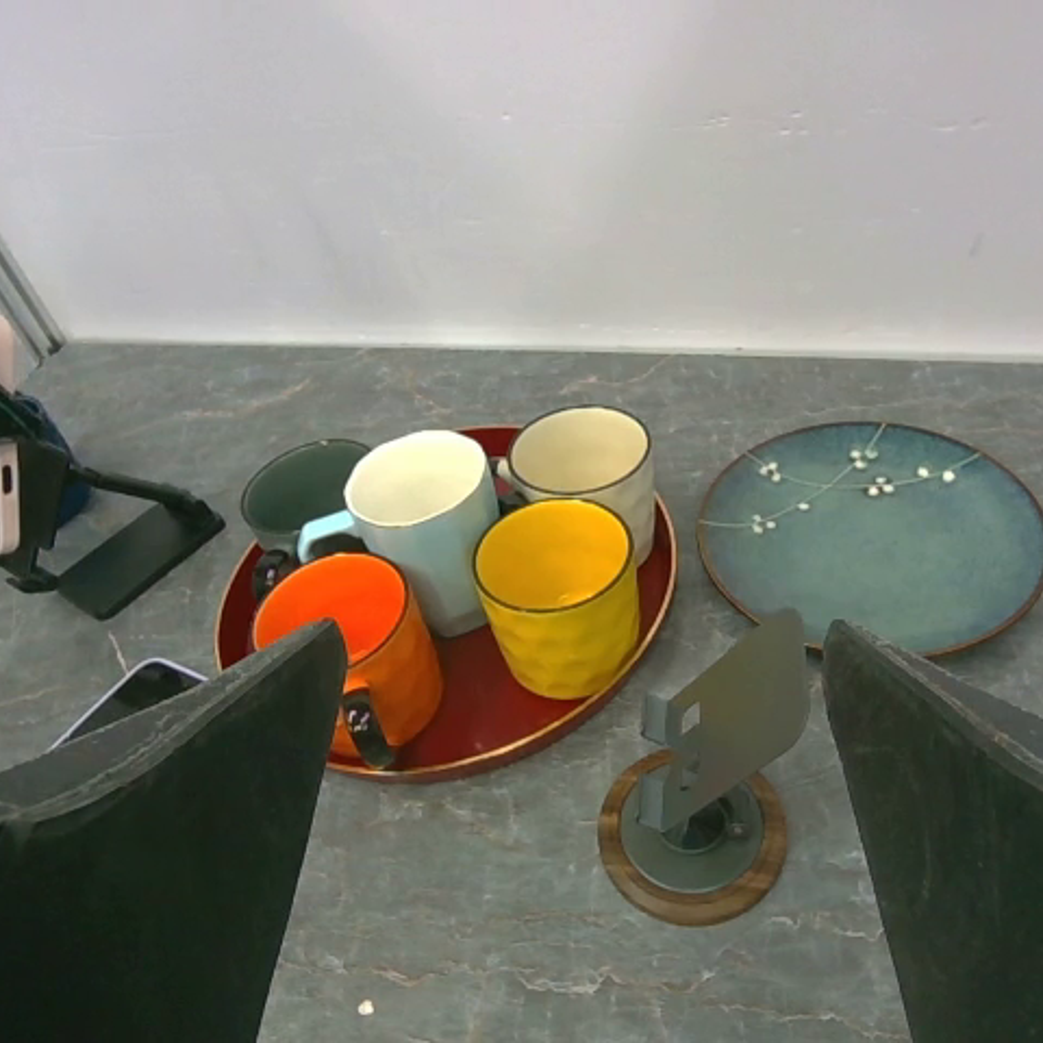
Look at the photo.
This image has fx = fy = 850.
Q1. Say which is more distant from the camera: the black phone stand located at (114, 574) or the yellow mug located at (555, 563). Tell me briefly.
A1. The black phone stand, I'd say.

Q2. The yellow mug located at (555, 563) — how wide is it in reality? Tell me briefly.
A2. Somewhere near 8.4 centimeters.

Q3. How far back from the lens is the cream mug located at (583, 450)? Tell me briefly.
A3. About 54.1 centimeters.

